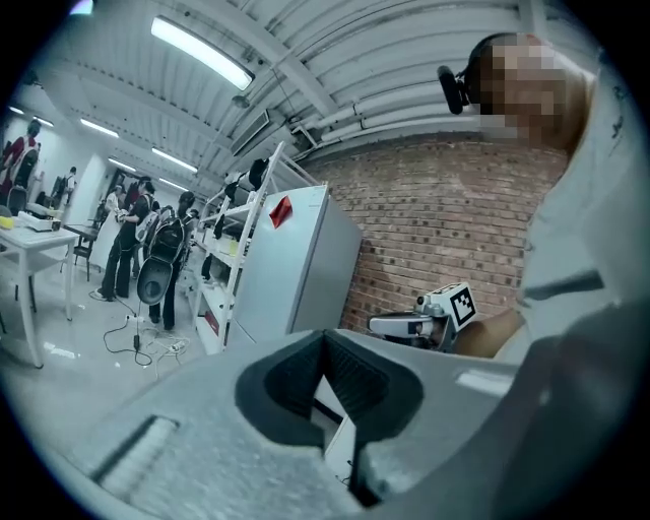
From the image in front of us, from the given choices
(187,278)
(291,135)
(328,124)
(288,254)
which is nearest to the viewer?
(288,254)

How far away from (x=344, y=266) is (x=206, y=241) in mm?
1834

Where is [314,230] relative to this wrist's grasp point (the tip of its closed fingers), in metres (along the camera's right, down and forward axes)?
(-0.053, -0.170, 0.550)

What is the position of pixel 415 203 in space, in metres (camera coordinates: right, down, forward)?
(0.665, -0.389, 0.991)

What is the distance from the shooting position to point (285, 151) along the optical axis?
73.53 inches

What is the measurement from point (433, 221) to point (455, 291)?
0.90 meters

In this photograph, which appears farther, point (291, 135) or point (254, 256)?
point (291, 135)

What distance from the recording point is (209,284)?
149.9 centimetres

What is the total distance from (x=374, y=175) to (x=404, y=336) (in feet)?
4.58

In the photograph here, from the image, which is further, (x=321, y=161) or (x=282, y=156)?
(x=321, y=161)

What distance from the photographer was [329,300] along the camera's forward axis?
2.882 feet

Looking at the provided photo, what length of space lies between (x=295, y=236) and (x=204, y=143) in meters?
3.53

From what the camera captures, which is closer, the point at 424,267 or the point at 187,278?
the point at 424,267

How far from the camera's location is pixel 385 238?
3.540 ft

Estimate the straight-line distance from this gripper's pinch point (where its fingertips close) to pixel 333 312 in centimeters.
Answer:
89.7

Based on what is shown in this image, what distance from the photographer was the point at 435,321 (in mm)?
208

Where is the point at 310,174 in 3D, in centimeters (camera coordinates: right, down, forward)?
(-18.4, -105.6, 181.3)

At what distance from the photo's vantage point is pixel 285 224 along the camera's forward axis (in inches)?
30.15

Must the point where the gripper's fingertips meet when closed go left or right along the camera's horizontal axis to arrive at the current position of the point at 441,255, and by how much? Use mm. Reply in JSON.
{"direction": "right", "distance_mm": 724}

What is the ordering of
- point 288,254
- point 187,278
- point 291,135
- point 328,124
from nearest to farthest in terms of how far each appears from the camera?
point 288,254 → point 328,124 → point 291,135 → point 187,278

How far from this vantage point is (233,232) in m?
1.94

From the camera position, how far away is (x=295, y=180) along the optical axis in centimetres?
130.4

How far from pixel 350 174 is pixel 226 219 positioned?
1481 millimetres

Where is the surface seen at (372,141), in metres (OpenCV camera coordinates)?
(0.503, -1.223, 1.364)

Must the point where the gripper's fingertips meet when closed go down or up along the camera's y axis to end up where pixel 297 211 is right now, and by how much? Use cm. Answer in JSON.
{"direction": "up", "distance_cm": 27.8}

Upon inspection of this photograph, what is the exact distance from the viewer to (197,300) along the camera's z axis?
4.860ft

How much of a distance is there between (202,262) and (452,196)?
110.79 inches
